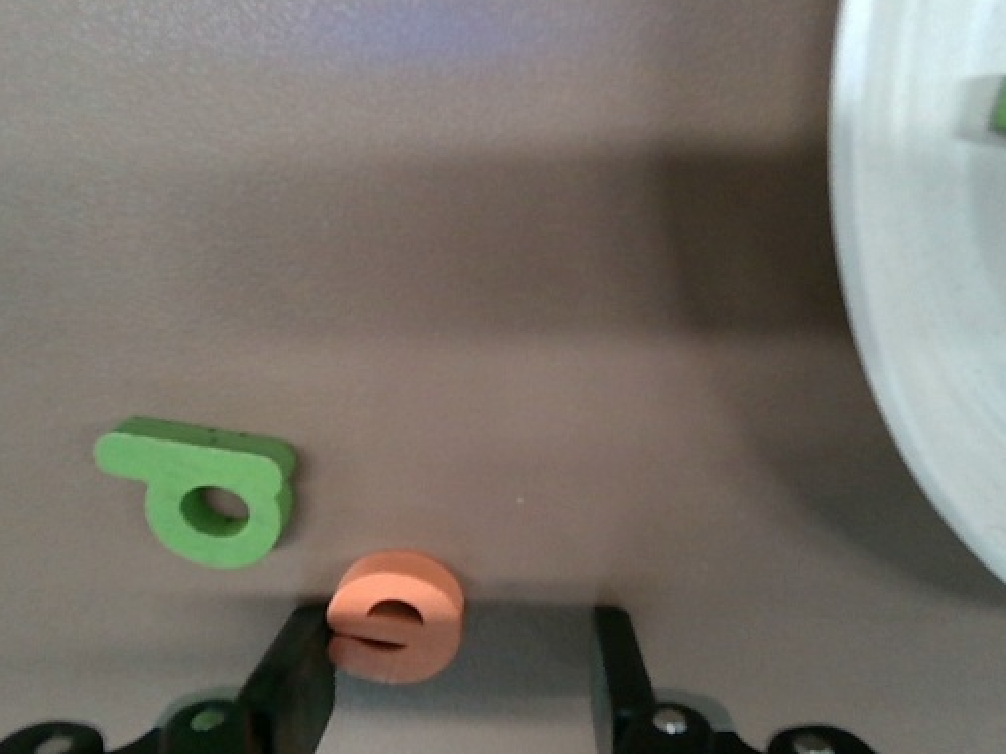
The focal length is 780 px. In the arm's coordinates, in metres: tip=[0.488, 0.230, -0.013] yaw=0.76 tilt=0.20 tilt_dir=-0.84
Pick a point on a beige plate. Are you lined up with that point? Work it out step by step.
Beige plate: pixel (956, 386)
Spot straight below the gripper: (467, 652)
Offset right in the image ≈ 0.081 m
Offset up in the image ≈ 0.066 m
Image right, in the arm's axes = (cos(yaw), sin(yaw)) = (cos(0.76), sin(0.76)) = (0.725, 0.689)
Image up, in the arm's axes = (-sin(yaw), cos(yaw)) = (-0.689, 0.725)
Move = offset right * image right + offset up * image up = 0.081 * (0.725, 0.689) + 0.066 * (-0.689, 0.725) = (0.013, 0.104) m
Target = tip + move = (0.488, 0.230) + (0.013, 0.104) = (0.501, 0.334) m
Distance to move = sqrt(0.013^2 + 0.104^2) = 0.105 m
Lined up (within 0.02 m)? 0.105 >= 0.02, so no
